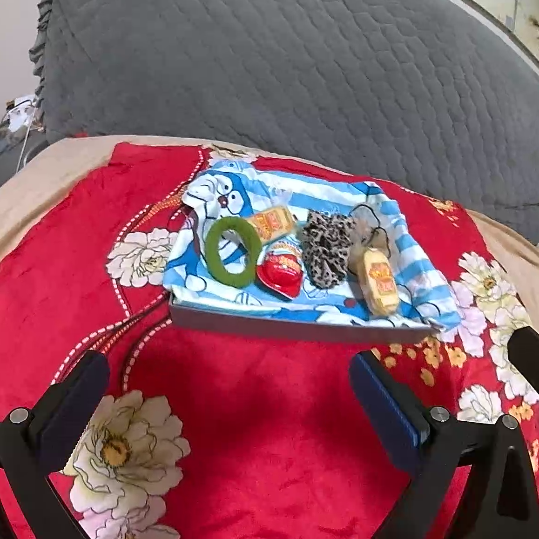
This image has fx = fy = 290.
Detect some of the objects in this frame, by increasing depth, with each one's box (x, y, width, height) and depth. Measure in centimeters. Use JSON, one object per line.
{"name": "red packaged snack", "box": [256, 239, 47, 60], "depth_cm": 30.1}
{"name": "yellow packaged bread", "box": [350, 246, 50, 70], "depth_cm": 30.6}
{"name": "leopard print scrunchie", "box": [302, 210, 54, 79], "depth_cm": 32.8}
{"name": "green ring", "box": [204, 217, 58, 72], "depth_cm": 34.0}
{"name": "yellow packaged bread", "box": [245, 206, 51, 39], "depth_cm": 36.9}
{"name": "blue striped cloth", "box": [163, 161, 298, 169], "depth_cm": 40.4}

